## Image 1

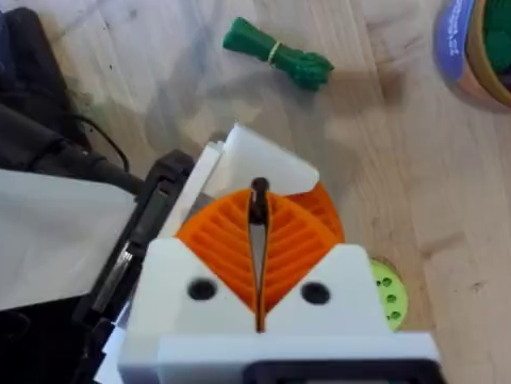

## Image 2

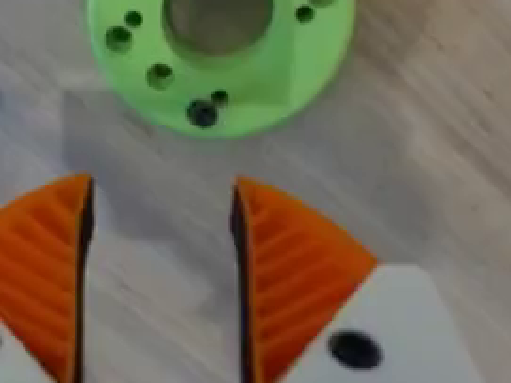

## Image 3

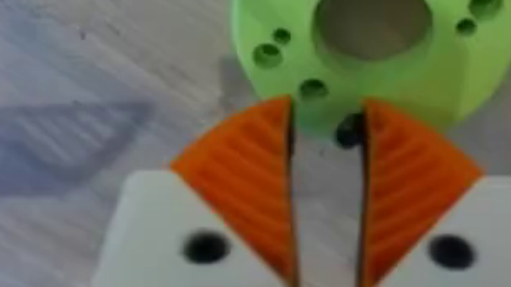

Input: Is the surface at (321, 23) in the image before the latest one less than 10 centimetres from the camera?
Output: no
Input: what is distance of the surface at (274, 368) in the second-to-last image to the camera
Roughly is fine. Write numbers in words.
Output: twelve centimetres
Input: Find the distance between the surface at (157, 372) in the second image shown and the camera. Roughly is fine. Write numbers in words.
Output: thirty-two centimetres
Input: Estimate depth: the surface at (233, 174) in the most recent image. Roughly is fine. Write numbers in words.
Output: seventeen centimetres
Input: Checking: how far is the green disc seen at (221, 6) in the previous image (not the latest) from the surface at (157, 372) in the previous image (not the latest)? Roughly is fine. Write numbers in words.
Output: eighteen centimetres
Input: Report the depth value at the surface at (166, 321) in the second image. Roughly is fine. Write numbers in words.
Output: thirty-one centimetres
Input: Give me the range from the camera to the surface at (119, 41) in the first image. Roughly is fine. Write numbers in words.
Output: thirty-six centimetres
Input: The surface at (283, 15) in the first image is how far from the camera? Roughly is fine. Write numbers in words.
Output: thirty-five centimetres
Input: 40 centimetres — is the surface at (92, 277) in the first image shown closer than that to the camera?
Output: yes
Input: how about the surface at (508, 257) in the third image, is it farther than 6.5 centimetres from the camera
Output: yes
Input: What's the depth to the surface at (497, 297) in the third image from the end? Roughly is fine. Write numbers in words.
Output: forty centimetres
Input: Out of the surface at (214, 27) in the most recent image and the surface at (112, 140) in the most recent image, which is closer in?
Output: the surface at (214, 27) in the most recent image
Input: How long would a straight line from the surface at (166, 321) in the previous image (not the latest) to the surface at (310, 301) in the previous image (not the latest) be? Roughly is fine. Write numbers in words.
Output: nineteen centimetres
